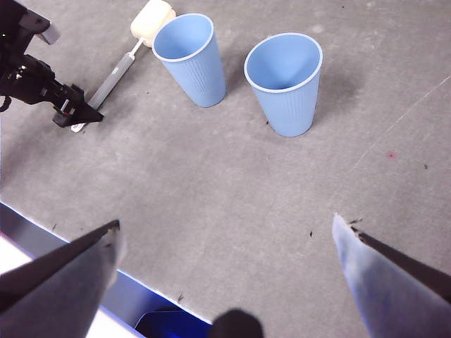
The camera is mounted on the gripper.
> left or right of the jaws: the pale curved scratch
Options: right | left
right
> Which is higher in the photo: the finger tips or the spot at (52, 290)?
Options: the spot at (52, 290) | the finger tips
the finger tips
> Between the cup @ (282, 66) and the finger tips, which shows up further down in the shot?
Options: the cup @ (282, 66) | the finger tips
the finger tips
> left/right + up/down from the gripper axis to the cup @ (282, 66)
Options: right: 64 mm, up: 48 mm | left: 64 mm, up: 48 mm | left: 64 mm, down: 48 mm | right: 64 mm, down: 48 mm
right: 64 mm, up: 48 mm
